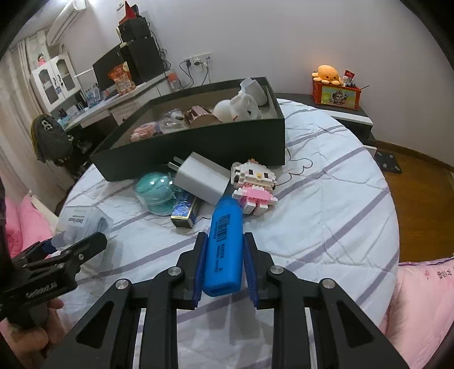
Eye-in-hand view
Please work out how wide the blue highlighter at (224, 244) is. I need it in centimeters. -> 2.3 cm wide.
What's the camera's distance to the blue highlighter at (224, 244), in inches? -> I'd estimate 4.2 in.
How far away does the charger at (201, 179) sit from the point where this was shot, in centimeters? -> Close to 16.5 cm.
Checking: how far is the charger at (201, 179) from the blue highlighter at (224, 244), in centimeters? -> Somewhere around 7.8 cm.
